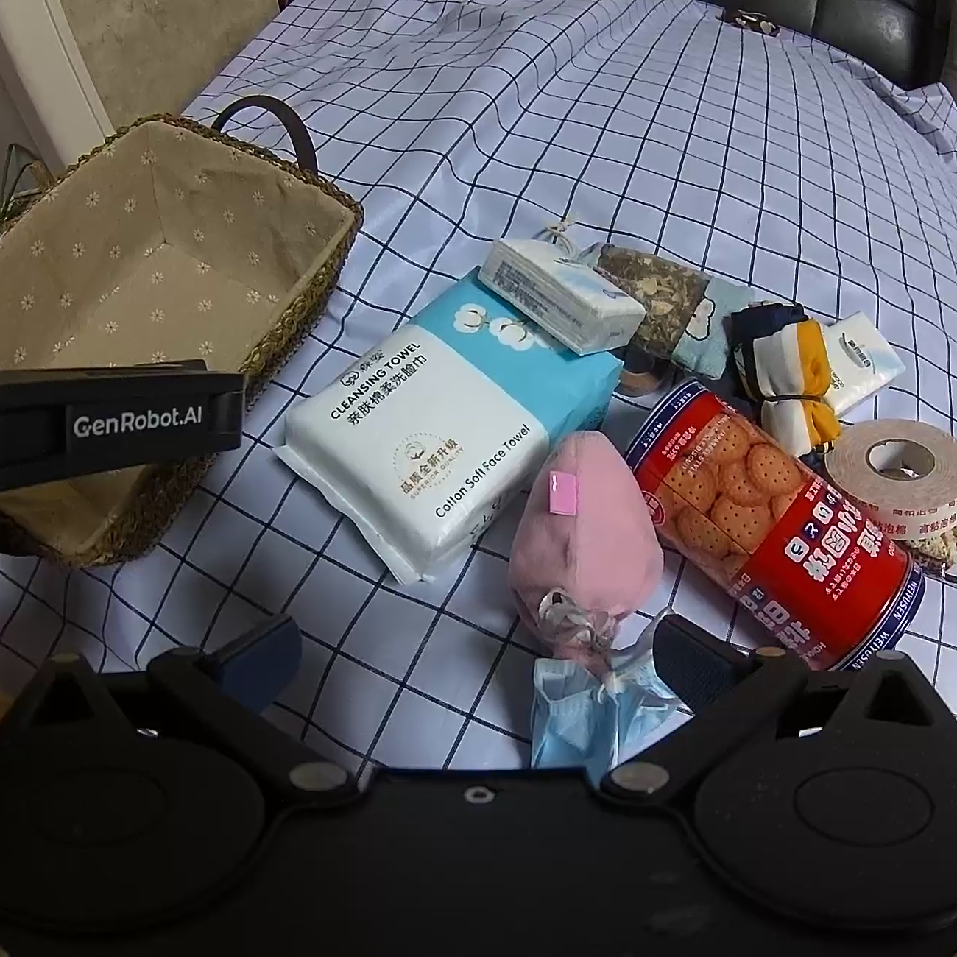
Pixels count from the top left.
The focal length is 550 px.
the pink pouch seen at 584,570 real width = 6.2 centimetres
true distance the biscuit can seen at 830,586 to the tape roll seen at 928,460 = 11.4 centimetres
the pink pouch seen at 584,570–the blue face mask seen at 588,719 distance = 5.7 centimetres
